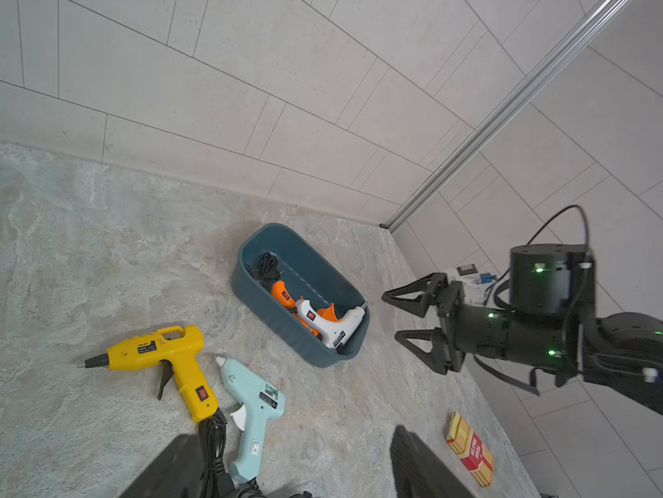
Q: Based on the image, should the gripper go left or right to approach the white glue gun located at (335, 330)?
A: right
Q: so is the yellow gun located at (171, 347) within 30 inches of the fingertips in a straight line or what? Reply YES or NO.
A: YES
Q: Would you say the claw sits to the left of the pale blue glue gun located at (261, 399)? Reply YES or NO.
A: NO
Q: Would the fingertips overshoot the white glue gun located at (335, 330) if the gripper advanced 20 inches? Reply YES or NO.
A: YES
